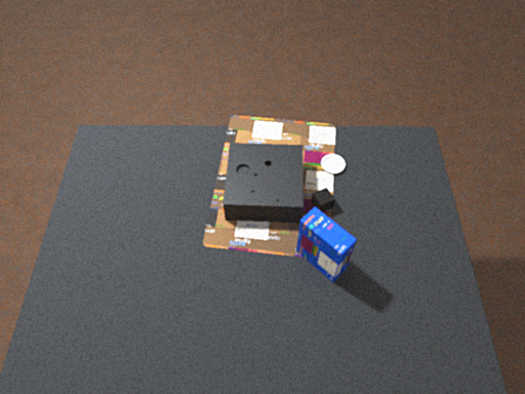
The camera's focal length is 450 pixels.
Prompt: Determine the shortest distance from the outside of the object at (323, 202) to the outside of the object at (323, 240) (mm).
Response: around 76 millimeters

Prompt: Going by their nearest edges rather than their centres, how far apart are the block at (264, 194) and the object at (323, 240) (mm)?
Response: around 47 millimeters

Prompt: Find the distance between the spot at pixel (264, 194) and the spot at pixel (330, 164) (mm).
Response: around 245 millimeters

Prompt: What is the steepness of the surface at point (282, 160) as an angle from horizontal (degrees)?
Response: around 0 deg

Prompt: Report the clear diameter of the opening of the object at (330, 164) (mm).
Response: around 57 millimeters

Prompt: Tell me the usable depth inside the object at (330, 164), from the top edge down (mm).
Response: around 7 millimeters

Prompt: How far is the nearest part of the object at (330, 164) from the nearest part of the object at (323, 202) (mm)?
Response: around 72 millimeters

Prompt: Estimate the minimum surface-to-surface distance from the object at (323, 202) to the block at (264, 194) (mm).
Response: around 26 millimeters

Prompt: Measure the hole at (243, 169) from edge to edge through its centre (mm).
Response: around 35 millimeters

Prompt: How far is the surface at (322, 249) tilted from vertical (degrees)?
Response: around 0 deg

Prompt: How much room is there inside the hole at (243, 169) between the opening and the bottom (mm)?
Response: around 9 millimeters

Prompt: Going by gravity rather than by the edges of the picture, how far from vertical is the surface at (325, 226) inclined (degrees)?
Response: around 90 deg

